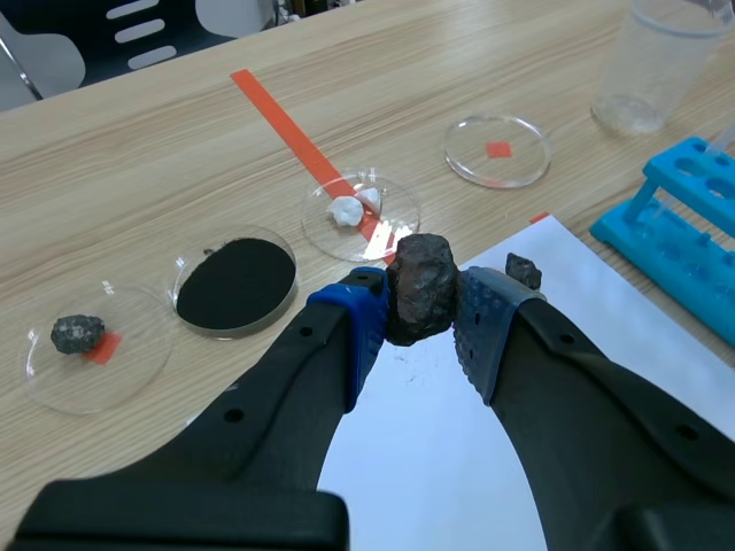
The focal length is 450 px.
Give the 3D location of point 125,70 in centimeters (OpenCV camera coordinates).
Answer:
(-51.8, -45.1, 94.3)

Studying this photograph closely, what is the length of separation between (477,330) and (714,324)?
23.8 centimetres

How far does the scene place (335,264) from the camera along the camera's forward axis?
1.028 ft

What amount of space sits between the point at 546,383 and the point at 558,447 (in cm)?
1.3

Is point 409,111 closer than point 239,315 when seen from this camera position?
No

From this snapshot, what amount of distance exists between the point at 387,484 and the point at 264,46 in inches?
17.63

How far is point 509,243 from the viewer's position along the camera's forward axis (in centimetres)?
32.4

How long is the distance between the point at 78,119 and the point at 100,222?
0.456 feet

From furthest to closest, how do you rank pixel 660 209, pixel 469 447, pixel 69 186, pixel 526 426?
pixel 69 186 → pixel 660 209 → pixel 469 447 → pixel 526 426

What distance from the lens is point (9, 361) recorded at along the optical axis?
270 mm

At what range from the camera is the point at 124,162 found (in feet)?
1.220

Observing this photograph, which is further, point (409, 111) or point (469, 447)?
point (409, 111)

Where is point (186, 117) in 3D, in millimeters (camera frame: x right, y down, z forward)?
(-167, -151, 406)

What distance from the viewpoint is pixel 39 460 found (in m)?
0.237

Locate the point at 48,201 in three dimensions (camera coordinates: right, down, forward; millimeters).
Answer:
(-250, -64, 347)

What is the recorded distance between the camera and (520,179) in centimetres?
36.2

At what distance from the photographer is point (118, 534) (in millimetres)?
49

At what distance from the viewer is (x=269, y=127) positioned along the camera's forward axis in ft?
1.304

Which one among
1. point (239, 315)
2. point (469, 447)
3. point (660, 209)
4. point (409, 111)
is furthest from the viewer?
point (409, 111)

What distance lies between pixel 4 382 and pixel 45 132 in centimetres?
24.4

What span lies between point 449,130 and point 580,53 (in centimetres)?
20.6

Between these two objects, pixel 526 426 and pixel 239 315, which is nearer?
pixel 526 426

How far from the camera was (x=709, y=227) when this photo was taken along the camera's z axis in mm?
335
